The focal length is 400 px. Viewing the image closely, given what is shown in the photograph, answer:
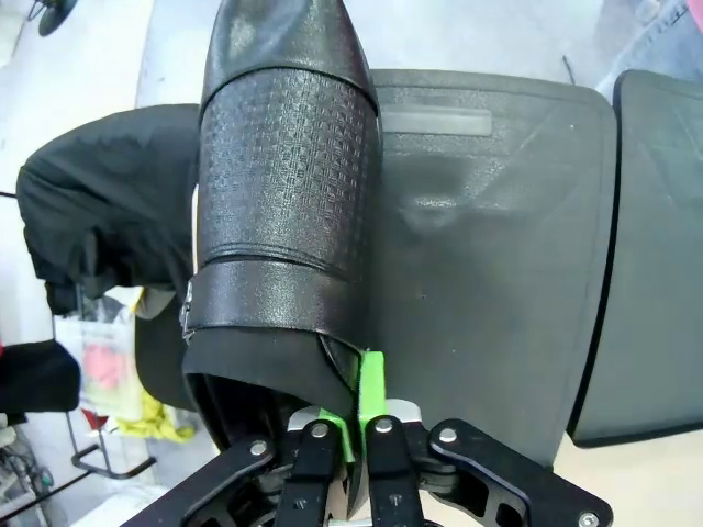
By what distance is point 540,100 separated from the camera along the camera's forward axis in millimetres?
186

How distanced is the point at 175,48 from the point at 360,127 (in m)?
1.675

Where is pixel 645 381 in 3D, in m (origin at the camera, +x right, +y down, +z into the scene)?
(0.203, 0.077, 0.218)

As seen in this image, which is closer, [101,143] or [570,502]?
[570,502]

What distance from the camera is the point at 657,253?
0.200 meters

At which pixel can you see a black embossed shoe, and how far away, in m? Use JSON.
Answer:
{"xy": [288, 187], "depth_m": 0.130}

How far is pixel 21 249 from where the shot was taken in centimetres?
153.8

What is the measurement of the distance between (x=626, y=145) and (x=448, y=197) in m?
0.117

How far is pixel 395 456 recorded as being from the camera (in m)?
0.093

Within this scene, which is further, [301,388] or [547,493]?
[301,388]

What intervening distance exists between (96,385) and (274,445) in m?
1.463

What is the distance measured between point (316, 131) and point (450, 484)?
0.398 ft

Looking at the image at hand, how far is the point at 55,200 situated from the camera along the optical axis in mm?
561

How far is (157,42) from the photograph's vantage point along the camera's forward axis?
4.557 ft

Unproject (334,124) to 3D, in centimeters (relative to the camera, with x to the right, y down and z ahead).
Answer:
(-0.7, -5.2, 13.8)

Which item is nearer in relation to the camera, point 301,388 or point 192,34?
point 301,388

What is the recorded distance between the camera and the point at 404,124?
0.644 ft

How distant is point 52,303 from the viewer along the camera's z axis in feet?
3.984
